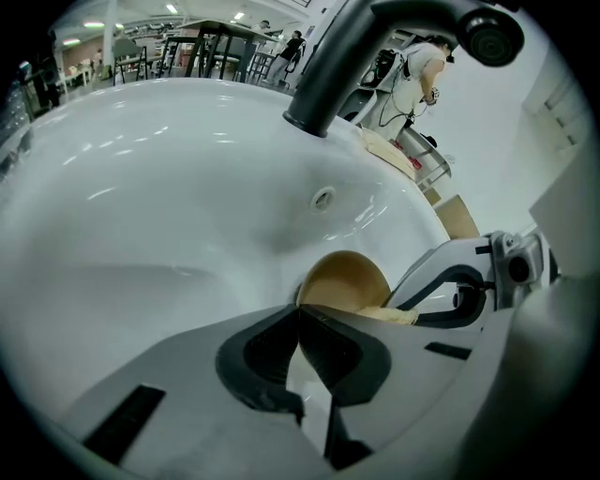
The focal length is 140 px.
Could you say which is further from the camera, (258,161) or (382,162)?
(382,162)

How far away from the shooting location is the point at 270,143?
0.087 m

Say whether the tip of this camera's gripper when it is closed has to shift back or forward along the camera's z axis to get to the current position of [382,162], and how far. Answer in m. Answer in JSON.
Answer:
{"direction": "forward", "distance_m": 0.080}

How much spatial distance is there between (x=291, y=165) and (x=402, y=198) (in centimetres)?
20.7

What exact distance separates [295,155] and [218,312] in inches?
5.53

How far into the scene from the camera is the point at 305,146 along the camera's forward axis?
0.333 ft

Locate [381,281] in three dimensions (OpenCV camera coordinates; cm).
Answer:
(9.7, 5.4, 14.7)

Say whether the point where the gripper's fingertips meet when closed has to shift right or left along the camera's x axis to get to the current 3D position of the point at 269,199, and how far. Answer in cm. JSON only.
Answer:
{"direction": "left", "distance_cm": 2.8}

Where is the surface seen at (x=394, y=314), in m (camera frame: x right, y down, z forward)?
(0.073, 0.060, 0.086)

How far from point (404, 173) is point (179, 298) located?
0.399 meters

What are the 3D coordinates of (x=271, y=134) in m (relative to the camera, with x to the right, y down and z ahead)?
(-0.019, -0.073, 0.088)

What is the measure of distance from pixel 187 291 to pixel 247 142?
0.379 feet

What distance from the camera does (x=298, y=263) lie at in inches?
5.61

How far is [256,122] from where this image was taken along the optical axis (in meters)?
0.085

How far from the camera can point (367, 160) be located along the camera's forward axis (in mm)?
160

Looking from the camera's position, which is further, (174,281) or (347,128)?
(347,128)

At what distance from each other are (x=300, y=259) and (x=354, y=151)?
141 mm

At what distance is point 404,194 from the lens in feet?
0.677

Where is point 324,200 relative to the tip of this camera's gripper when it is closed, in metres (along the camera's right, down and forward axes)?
(0.017, -0.086, 0.016)

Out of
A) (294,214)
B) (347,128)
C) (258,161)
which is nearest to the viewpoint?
(258,161)

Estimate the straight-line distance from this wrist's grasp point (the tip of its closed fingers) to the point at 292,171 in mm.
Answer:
102

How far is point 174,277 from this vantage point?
0.083 m

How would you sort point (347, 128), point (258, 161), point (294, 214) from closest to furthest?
1. point (258, 161)
2. point (294, 214)
3. point (347, 128)

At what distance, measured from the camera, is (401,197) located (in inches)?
7.83

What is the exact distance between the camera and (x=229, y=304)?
10.5 cm

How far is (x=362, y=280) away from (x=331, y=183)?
11.2 cm
